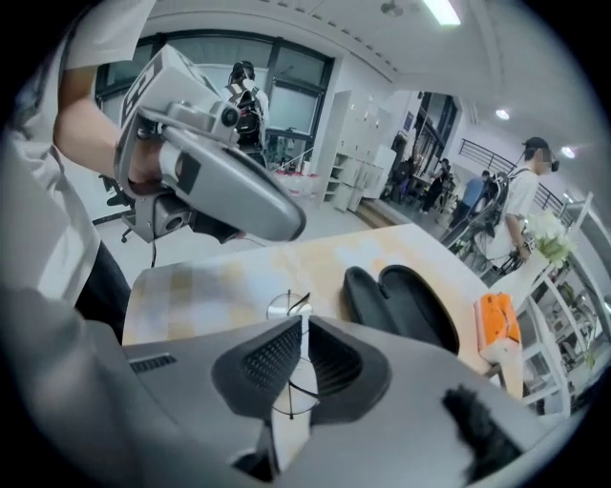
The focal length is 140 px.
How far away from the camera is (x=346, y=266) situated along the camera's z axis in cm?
24.7

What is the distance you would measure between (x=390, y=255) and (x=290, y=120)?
2.657 meters

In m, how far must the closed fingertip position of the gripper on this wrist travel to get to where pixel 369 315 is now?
0.102

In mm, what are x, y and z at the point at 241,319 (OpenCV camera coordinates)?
(-79, 86, 145)

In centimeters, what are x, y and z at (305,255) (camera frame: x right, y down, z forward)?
(-0.8, 1.8, 24.5)

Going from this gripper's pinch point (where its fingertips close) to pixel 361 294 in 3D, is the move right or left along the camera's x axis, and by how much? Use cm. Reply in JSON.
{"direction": "right", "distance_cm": 7.6}

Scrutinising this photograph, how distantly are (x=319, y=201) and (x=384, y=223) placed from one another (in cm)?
118.9

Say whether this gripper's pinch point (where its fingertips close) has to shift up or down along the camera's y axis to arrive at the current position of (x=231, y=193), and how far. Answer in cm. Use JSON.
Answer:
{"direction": "up", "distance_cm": 8.3}

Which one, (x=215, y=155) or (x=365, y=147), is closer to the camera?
(x=215, y=155)

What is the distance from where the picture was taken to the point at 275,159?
227.3 cm

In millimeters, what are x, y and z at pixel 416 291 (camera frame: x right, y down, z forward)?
(166, 71, 187)

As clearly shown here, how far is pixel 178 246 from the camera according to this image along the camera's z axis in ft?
3.958

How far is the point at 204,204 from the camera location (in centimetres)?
7.2

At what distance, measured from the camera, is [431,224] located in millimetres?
2456

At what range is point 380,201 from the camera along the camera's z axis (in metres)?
2.721

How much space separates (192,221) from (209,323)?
113mm

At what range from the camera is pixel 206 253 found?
49.12 inches

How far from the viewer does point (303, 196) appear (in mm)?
2347

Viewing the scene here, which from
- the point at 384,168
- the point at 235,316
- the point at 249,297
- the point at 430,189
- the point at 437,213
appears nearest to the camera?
the point at 235,316

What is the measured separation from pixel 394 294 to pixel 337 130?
7.690 feet

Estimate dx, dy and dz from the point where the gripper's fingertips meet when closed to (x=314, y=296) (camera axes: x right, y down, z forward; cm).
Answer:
(1.4, 1.7, 8.2)

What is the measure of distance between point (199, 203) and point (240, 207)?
0.085 ft

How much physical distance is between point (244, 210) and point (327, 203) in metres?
2.681

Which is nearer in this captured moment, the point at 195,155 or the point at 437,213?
the point at 195,155

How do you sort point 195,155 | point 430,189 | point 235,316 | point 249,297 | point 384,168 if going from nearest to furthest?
1. point 195,155
2. point 235,316
3. point 249,297
4. point 384,168
5. point 430,189

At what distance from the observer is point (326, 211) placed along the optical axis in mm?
2372

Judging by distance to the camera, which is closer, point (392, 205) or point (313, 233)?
point (313, 233)
